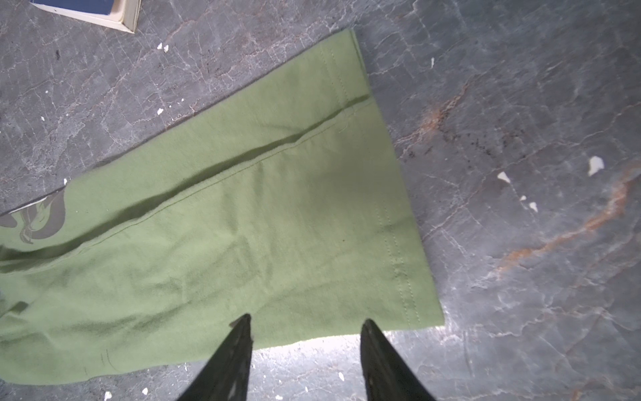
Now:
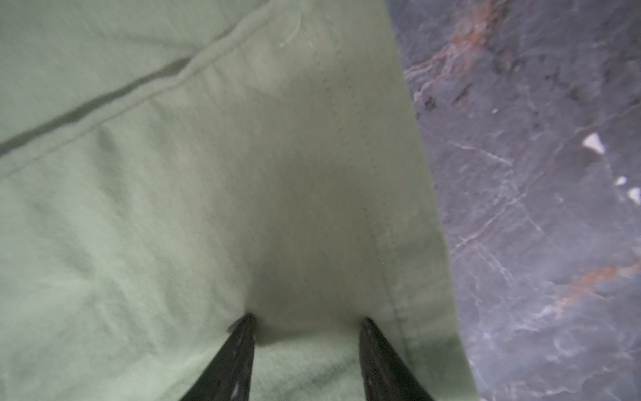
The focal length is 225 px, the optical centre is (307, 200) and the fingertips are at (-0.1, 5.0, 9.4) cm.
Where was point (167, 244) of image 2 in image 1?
[275, 218]
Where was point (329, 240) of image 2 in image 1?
[358, 222]
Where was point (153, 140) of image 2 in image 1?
[279, 168]
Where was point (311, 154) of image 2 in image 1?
[349, 177]
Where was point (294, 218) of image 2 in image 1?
[341, 209]
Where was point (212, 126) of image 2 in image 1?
[306, 162]
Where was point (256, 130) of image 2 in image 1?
[325, 166]
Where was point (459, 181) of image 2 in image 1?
[429, 194]
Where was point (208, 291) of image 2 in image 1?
[292, 244]
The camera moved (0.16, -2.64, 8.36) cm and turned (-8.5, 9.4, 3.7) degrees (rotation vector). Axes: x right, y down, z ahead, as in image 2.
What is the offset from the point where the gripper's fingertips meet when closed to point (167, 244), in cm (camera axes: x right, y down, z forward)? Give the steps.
Same point in image 1: (275, 218)
Lens distortion: small
With the camera's turn undone = (275, 218) rotated by (8.5, -9.4, -3.7) degrees = (236, 188)
Shift in x = 236 - 167 = 69 px
Pixels from centre = 236 - 307 = -71 px
Depth = (focal length · move right - pixels from centre · move ahead) / shift = (225 · 0.16 - (-71) · 8.36) / 69 = (36 - (-593.56)) / 69 = 629.56 / 69 = 9.1 cm
Right of the camera ≈ -5.7 cm
Down from the camera ≈ 1.6 cm
Offset = (right, down, depth) - fingertips = (-5.7, 1.6, 9.1) - (-0.1, 5.0, 9.4) = (-5.6, -3.4, -0.3) cm
If I closed now, would that point be between the fingertips? no
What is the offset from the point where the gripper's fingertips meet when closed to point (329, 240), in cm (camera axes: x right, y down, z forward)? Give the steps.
Same point in image 1: (358, 222)
Lens distortion: small
With the camera's turn undone = (358, 222) rotated by (8.5, -9.4, -3.7) degrees = (320, 186)
Shift in y = 186 - 240 = -54 px
Pixels from centre = 186 - 200 = -14 px
Depth = (focal length · move down - pixels from centre · move ahead) / shift = (225 · (-2.64) - (-14) · 8.36) / (-54) = (-594 - (-117.04)) / (-54) = -476.96 / (-54) = 8.8 cm
Right of the camera = (x - centre x) · depth / focal length = (329 - 307) · 8.8 / 225 = 0.9 cm
Down from the camera = (y - centre y) · depth / focal length = (240 - 200) · 8.8 / 225 = 1.6 cm
Offset = (right, down, depth) - fingertips = (0.9, 1.6, 8.8) - (-0.1, 5.0, 9.4) = (1.0, -3.4, -0.6) cm
If I closed now, would that point be between the fingertips? no
